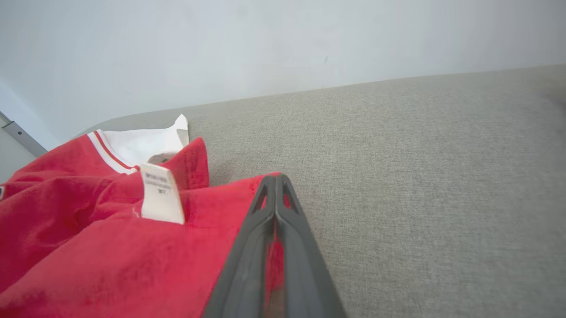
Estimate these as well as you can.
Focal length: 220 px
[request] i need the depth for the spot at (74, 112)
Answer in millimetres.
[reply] 685 mm
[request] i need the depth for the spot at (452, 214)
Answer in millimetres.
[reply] 133 mm
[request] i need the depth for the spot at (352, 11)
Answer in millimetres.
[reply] 374 mm
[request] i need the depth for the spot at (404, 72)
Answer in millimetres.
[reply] 421 mm
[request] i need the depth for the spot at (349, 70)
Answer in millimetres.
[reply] 441 mm
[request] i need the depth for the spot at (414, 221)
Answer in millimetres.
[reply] 136 mm
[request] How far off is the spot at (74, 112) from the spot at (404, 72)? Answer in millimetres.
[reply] 973 mm
